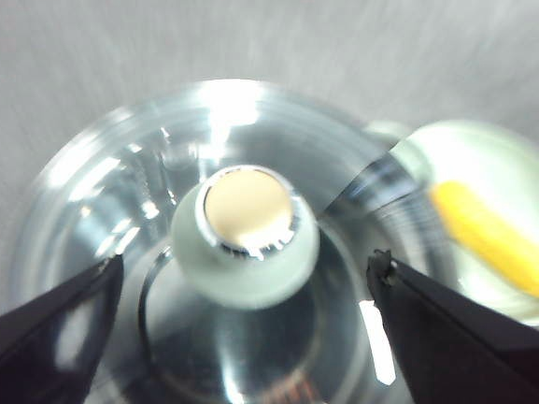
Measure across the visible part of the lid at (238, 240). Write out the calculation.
Physical size ≈ 23.6 cm
Opposite edges: (15, 240), (445, 241)
Size in the image = √((445 - 15)² + (241 - 240)²) = 430 px
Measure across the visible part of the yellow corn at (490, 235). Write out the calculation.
Physical size ≈ 4.0 cm
Opposite edges: (476, 253), (504, 219)
Size in the image = √((504 - 476)² + (253 - 219)²) = 44 px
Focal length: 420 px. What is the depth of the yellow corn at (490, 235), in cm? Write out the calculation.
Distance = focal length × physical size / size in the image = 420 × 4.0 / 44 = 38.2 cm
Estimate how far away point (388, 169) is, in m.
0.269
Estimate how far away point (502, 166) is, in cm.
45.0
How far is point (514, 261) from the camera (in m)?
0.376
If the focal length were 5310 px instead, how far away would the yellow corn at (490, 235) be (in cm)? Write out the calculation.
Distance = focal length × physical size / size in the image = 5310 × 4.0 / 44 = 482.7 cm
